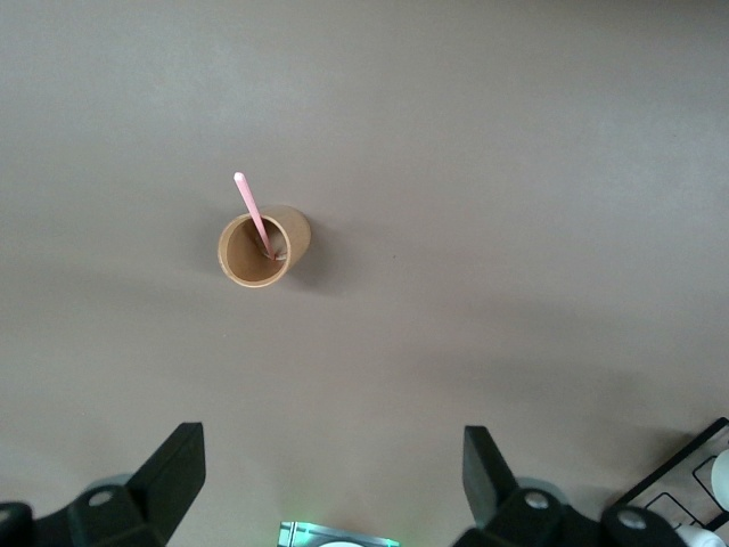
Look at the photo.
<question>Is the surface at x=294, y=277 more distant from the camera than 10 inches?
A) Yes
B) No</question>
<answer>A</answer>
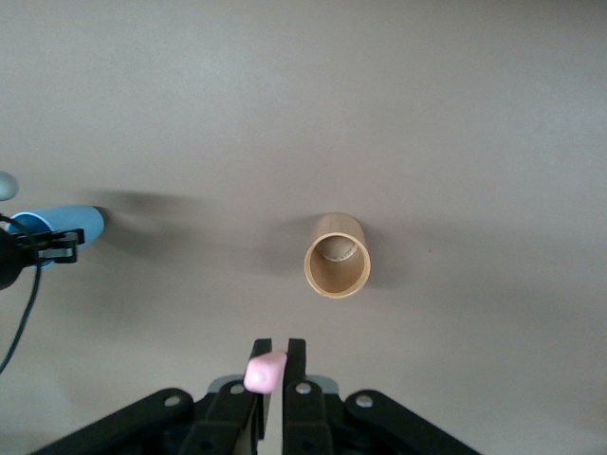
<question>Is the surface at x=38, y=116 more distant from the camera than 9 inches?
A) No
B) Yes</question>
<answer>B</answer>
